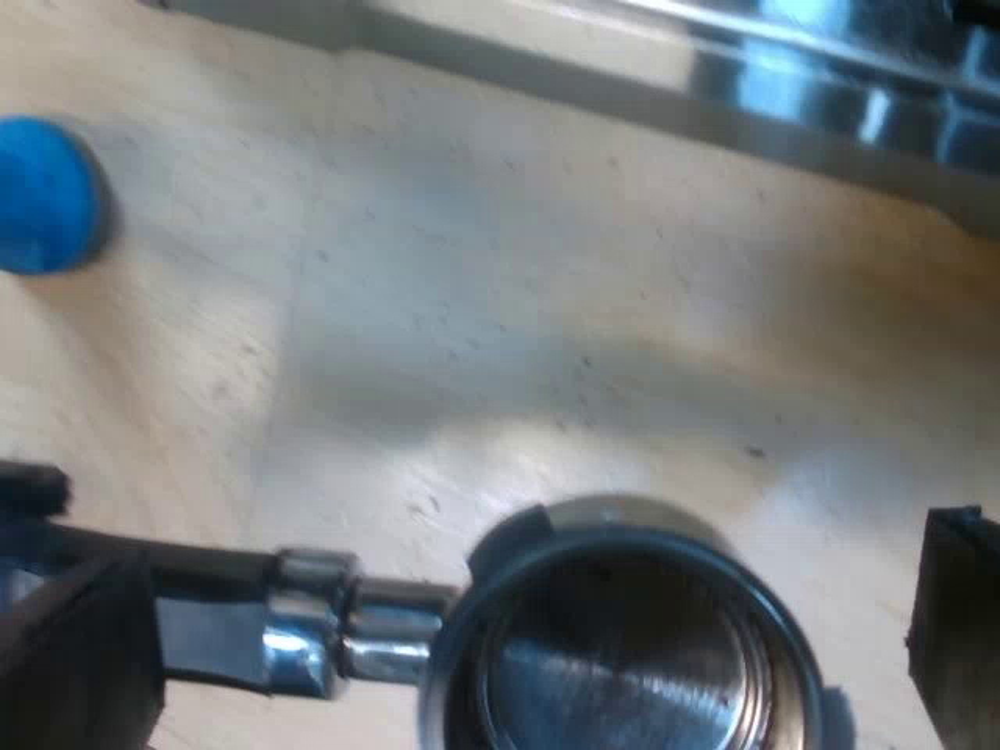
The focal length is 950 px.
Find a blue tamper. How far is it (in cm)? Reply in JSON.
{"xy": [41, 196], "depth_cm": 29.1}
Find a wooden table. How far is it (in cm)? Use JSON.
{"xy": [500, 311], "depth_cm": 27.8}
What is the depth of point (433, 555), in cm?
29.4
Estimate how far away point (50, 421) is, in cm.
32.8
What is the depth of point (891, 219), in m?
0.246
